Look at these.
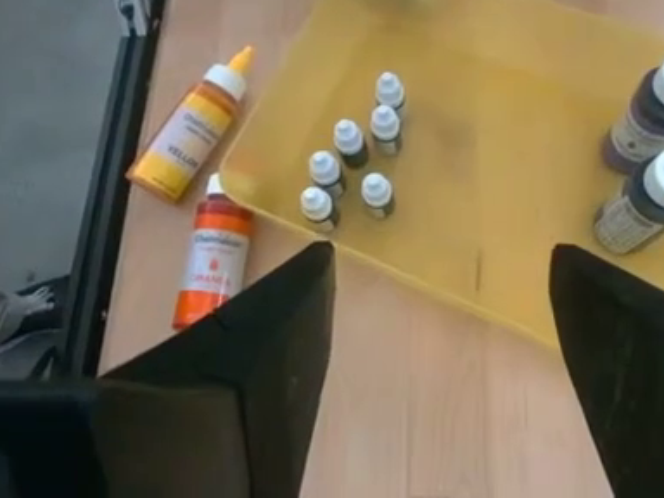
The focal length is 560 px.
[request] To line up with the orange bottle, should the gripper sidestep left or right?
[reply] Left
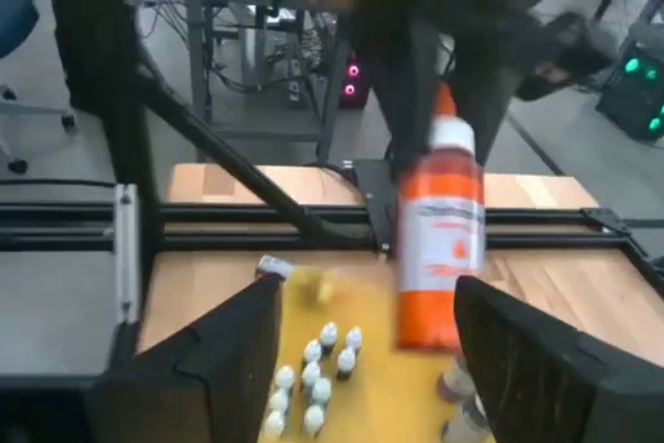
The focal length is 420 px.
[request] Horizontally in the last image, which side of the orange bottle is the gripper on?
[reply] Left
